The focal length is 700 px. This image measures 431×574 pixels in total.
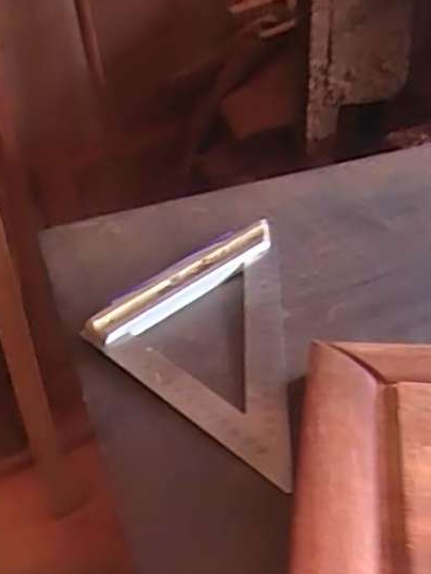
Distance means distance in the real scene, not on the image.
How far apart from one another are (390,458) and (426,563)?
70 mm

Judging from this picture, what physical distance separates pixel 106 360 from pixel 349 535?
0.715 ft

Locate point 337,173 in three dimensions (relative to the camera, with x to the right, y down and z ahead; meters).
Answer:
(0.108, -0.096, 0.657)

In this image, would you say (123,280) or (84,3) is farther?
(84,3)

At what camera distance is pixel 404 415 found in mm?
362

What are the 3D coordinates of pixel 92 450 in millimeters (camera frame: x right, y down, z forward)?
(-247, 327, 1361)

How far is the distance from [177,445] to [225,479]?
3.8cm

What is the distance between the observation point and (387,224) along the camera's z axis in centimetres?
59.0

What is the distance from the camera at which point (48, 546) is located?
1.311 metres

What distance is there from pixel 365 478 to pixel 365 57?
67.8 centimetres

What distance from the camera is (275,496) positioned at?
366mm

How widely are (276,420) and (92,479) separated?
103.1cm

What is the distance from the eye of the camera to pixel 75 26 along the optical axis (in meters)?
1.392

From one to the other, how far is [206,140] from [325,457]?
40.92 inches

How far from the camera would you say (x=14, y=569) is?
1.300 metres

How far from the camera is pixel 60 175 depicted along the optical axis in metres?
1.480

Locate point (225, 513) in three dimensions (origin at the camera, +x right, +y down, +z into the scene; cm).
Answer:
(0.6, 12.1, 35.9)

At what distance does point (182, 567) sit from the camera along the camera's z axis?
1.095 feet

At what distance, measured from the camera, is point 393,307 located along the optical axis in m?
0.493
